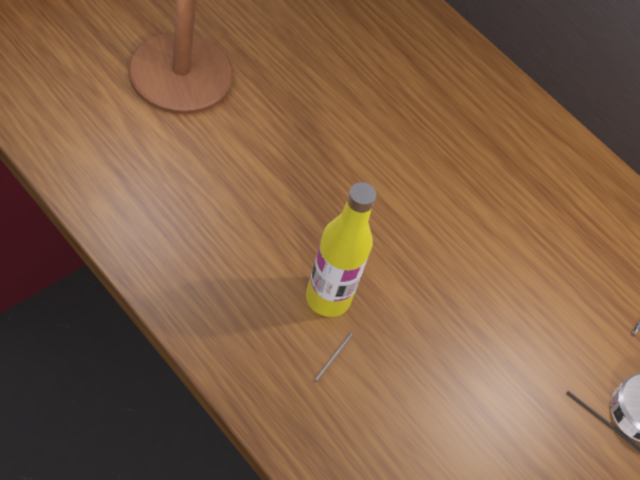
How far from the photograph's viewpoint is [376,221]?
1.423 meters

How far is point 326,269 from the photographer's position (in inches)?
49.08

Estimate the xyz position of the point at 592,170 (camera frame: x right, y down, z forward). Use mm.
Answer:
(405, -103, 1537)

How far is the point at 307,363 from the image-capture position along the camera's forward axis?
128.7 cm

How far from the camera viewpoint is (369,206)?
1.154m

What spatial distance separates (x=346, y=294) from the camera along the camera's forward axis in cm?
128.8

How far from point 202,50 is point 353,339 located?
50.5cm

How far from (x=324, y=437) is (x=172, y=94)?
545 millimetres

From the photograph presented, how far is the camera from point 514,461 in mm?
1259

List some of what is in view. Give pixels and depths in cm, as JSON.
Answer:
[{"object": "bottle", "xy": [342, 254], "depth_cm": 121.1}]

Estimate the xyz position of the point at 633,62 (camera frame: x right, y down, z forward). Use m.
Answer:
(0.439, -0.249, 1.450)

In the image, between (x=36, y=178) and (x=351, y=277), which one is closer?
(x=351, y=277)

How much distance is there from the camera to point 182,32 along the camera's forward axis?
141.9cm

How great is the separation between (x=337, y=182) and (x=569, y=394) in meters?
0.424

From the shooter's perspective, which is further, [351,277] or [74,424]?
[74,424]

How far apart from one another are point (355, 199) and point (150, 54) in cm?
50.9

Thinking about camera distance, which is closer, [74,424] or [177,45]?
[177,45]

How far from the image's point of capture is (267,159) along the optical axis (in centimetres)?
145.1
